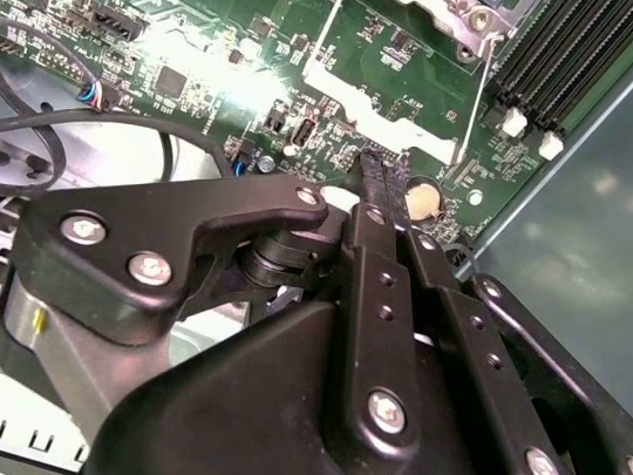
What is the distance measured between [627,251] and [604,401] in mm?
82

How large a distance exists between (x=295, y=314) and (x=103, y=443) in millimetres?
37

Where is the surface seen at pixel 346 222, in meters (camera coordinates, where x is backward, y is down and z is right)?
(-0.120, -0.004, 0.008)

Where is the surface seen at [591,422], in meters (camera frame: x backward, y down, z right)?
(-0.088, 0.036, 0.053)

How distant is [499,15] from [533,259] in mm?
100

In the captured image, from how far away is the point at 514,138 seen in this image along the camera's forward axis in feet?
0.672

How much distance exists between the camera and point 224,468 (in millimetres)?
54

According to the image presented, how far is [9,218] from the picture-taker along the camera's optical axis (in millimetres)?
211

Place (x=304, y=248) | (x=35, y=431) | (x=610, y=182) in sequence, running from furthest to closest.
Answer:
(x=35, y=431) → (x=610, y=182) → (x=304, y=248)

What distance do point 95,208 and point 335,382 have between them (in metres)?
0.047

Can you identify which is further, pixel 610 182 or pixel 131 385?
pixel 610 182

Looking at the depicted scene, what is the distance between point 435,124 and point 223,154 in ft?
0.306

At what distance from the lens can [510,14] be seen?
17.4 centimetres

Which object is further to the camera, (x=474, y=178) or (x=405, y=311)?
(x=474, y=178)

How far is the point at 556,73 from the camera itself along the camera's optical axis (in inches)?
7.29

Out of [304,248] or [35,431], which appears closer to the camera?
[304,248]

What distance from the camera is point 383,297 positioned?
8.7 centimetres

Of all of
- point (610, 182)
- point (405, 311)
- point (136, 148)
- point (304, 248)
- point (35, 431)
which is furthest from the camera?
point (136, 148)

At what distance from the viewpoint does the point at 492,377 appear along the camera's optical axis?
0.260 ft

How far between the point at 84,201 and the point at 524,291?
17.2cm

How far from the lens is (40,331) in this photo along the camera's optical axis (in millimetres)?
73

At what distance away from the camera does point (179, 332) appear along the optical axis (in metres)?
0.163

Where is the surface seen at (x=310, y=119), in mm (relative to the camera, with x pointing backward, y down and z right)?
(-190, -49, -3)
